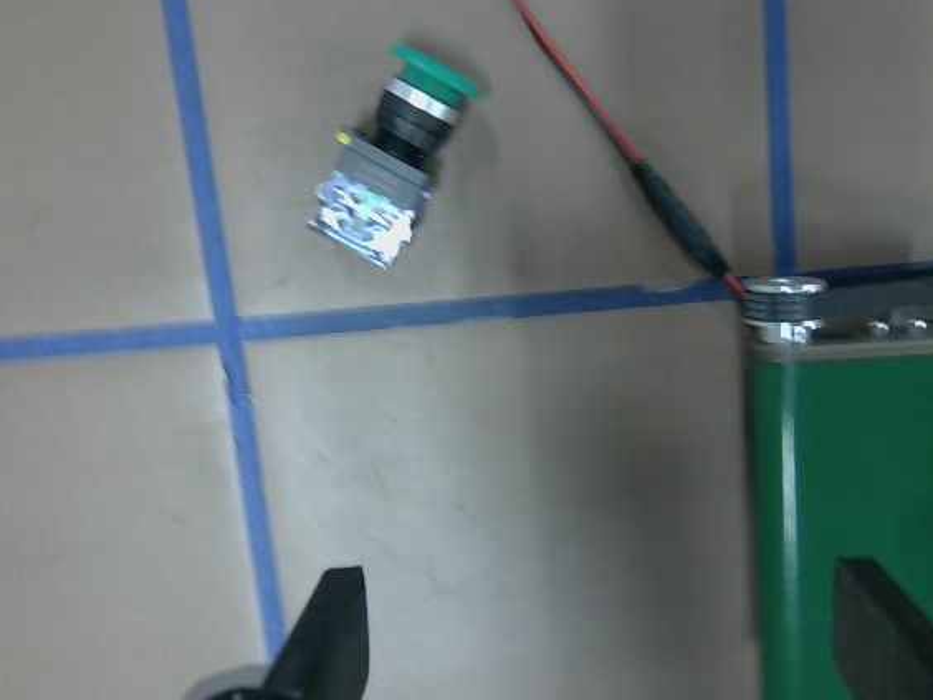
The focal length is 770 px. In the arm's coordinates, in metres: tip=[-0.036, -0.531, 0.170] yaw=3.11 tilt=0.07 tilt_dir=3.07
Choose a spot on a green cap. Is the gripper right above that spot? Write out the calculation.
Green cap: pixel (424, 71)
Going straight down, the gripper lands at: (535, 391)
Gap right in the picture ≈ -0.041 m
Gap up in the picture ≈ 0.129 m
Picture right, in the arm's axes = (cos(yaw), sin(yaw)) = (cos(3.11), sin(3.11)) = (-1.000, 0.032)
Picture up, in the arm's axes = (-sin(yaw), cos(yaw)) = (-0.032, -1.000)
Move = gap right × picture right + gap up × picture up = -0.041 × (-1.000, 0.032) + 0.129 × (-0.032, -1.000) = (0.037, -0.130) m
Goal = tip + move = (-0.036, -0.531) + (0.037, -0.130) = (0.001, -0.661) m
Length of the move = √(0.037² + (-0.130)²) = 0.135 m
Lined up (within 0.02 m)? 0.135 ≥ 0.02, so no
